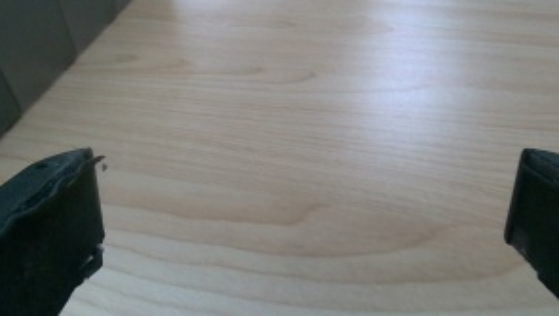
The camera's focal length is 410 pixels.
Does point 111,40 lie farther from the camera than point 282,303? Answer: yes
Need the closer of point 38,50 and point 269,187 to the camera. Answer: Pretty sure it's point 269,187.
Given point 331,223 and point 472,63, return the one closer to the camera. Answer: Point 331,223 is closer to the camera.
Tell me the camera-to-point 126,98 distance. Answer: Maybe 23.5 cm.
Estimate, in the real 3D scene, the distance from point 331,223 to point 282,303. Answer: Just about 4.0 cm.
